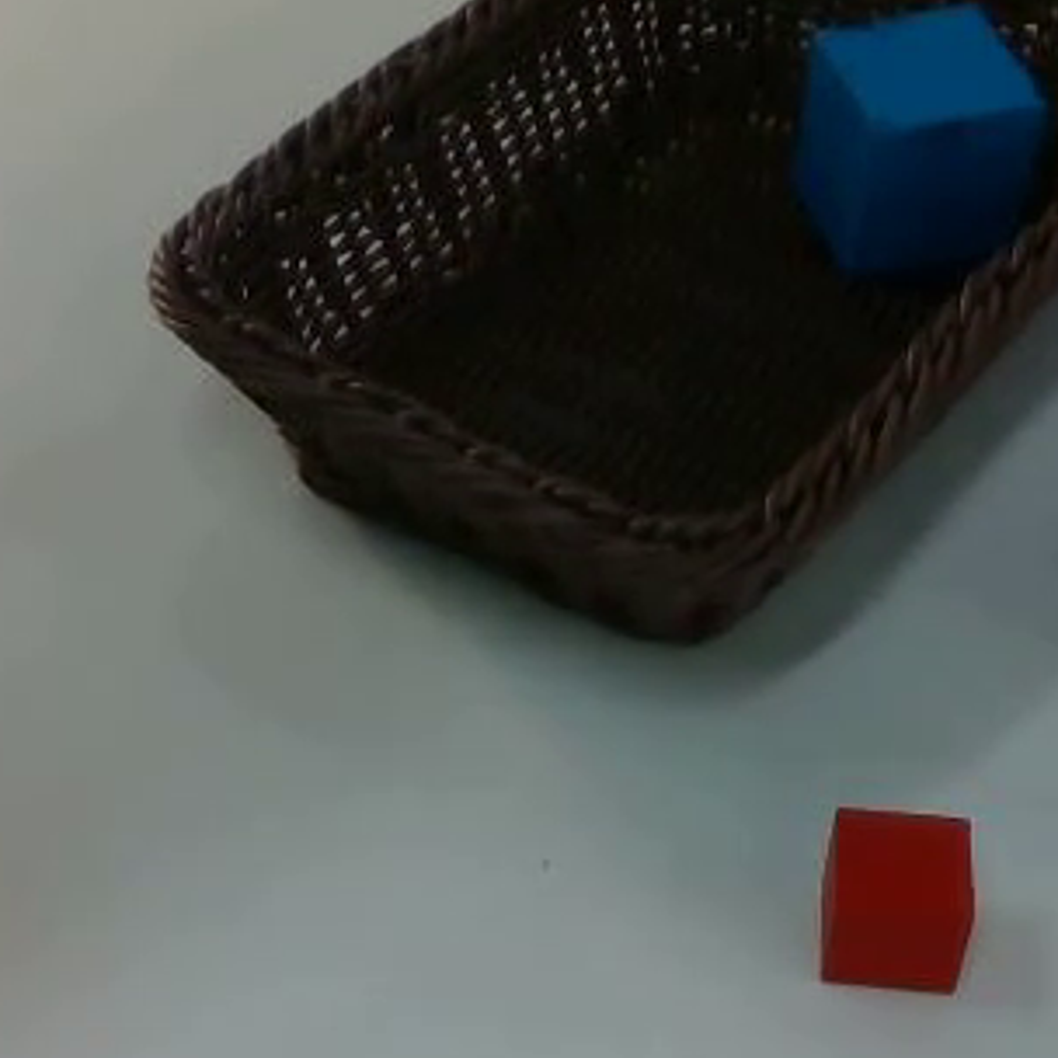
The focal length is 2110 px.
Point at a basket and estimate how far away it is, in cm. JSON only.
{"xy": [537, 318], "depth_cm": 61.2}
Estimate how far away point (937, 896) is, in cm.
45.3
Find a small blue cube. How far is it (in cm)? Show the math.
Position in the image: (924, 113)
Edge pixels: (898, 19), (942, 269)
Apparent span = sqrt((942 - 898)**2 + (269 - 19)**2) = 254 px
Actual span ~ 7.0 cm
Distance from the camera = focal length * actual span / apparent span = 2110 * 7.0 / 254 = 58.1 cm
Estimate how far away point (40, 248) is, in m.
0.661
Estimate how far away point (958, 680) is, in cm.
53.1
